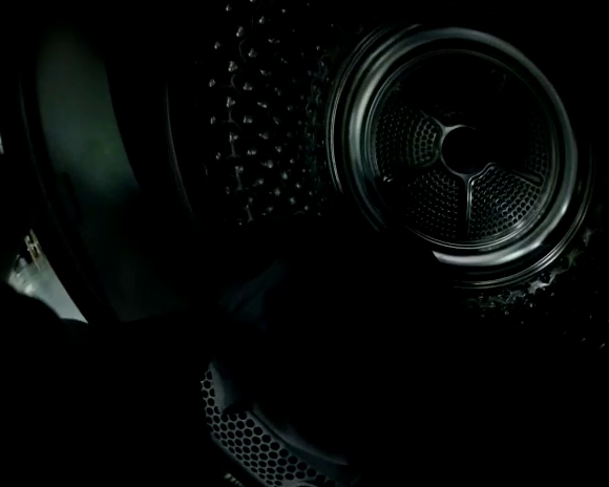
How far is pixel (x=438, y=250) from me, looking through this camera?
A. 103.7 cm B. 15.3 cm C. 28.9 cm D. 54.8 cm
C

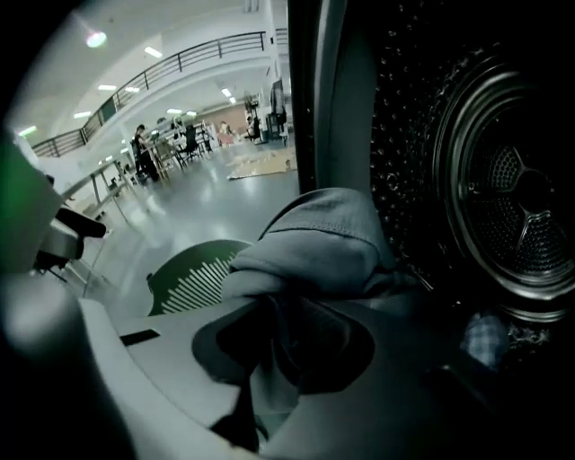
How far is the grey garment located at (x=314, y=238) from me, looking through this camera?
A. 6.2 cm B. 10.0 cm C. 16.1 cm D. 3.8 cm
B

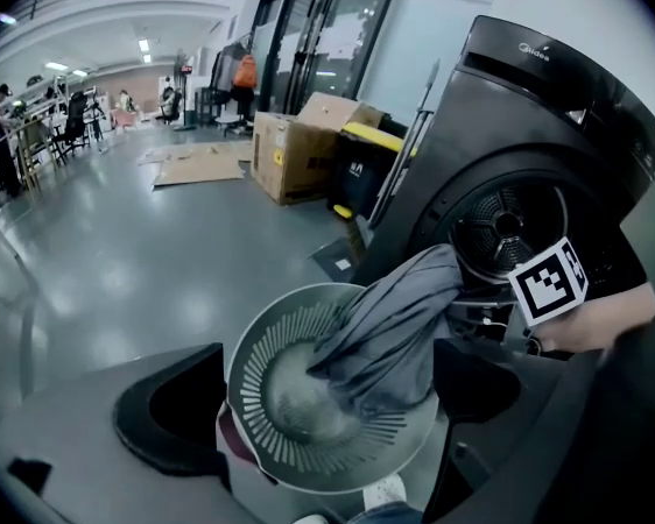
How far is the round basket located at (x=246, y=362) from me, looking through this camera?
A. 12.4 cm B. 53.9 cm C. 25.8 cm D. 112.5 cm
C

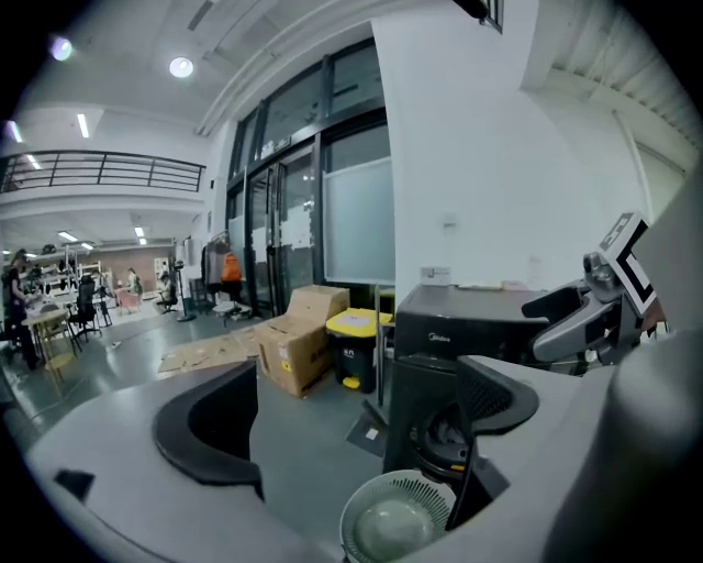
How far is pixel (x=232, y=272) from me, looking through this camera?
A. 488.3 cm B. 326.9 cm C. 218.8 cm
C

